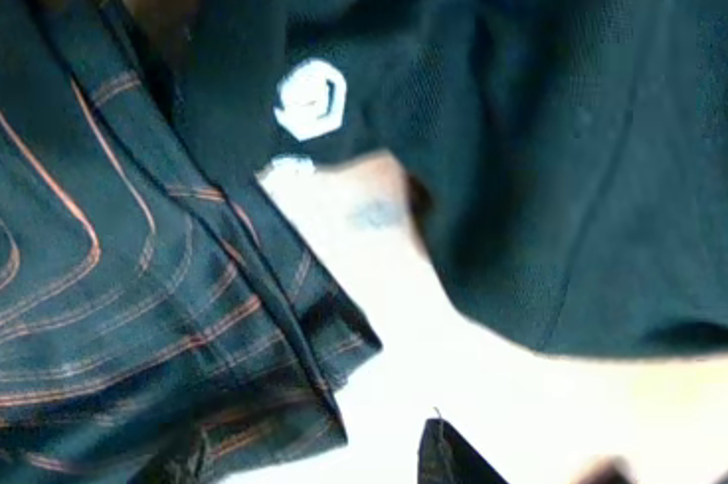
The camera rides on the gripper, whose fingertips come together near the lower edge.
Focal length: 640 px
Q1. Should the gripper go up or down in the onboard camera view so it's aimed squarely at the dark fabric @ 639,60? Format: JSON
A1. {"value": "up"}

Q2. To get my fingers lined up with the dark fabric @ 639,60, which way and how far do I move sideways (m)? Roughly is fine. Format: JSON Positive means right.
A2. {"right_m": 0.07}

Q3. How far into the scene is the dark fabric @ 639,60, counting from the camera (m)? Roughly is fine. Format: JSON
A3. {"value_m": 0.14}

